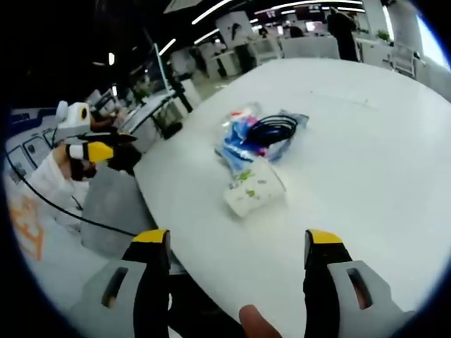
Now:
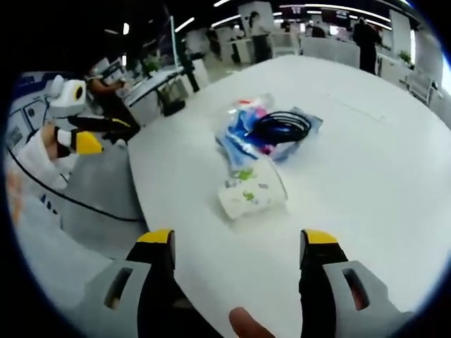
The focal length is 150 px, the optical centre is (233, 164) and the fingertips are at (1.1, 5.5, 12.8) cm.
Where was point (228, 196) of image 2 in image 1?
[233, 196]
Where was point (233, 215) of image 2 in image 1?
[240, 213]
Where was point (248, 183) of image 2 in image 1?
[248, 182]
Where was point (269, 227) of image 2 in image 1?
[274, 219]
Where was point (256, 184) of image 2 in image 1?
[256, 181]
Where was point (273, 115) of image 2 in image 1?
[263, 121]
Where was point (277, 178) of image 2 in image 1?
[274, 174]
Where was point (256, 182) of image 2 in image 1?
[255, 180]
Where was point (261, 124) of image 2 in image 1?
[254, 131]
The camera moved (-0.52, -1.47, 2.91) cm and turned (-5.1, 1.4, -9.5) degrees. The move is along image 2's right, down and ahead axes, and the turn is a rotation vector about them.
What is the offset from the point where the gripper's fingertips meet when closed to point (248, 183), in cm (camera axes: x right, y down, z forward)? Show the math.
In image 1: (248, 182)
Lens distortion: too large to triangulate
Depth ≈ 18.2 cm
Right of the camera = (x - centre x) * depth / focal length = (248 - 233) * 18.2 / 150 = 1.8 cm
Down from the camera = (y - centre y) * depth / focal length = (183 - 164) * 18.2 / 150 = 2.3 cm
From the fingertips = (right, down, depth) - fingertips = (1.8, 2.3, 18.2) - (1.1, 5.5, 12.8) = (0.7, -3.2, 5.4) cm
Between the fingers? no
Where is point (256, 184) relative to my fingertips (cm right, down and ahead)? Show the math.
In image 1: (256, 181)
Lens distortion: small
Corrected for the turn = (256, 181) rotated by (5.1, -1.4, 9.5) degrees = (250, 171)
Disparity in y = 171 - 184 = -13 px
Pixels from centre = 171 - 164 = 7 px
Depth = (focal length * move down - pixels from centre * move ahead) / disparity = (150 * (-1.47) - 7 * 2.91) / (-13) = (-220.5 - 20.37) / (-13) = -240.87 / (-13) = 18.5 cm
Right of the camera = (x - centre x) * depth / focal length = (256 - 233) * 18.5 / 150 = 2.8 cm
Down from the camera = (y - centre y) * depth / focal length = (184 - 164) * 18.5 / 150 = 2.5 cm
From the fingertips = (right, down, depth) - fingertips = (2.8, 2.5, 18.5) - (1.1, 5.5, 12.8) = (1.7, -3.0, 5.7) cm
Between the fingers? no
